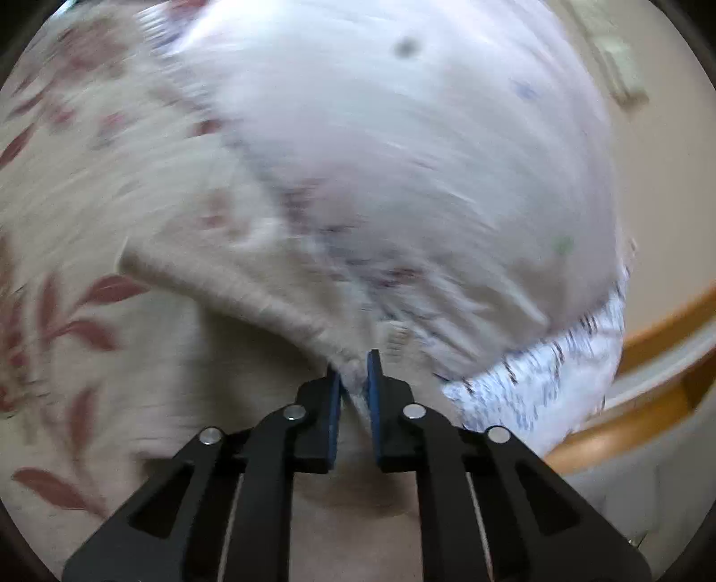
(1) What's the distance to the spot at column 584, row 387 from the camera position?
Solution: Looks like 14.1 inches.
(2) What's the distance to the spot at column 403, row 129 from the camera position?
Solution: Looks like 5.6 inches.
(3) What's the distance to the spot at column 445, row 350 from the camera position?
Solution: Looks like 11.3 inches.
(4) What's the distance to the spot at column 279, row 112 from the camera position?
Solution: Looks like 5.6 inches.
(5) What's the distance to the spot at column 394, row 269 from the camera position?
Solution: Looks like 8.3 inches.
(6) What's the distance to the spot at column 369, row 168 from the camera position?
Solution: Looks like 6.2 inches.
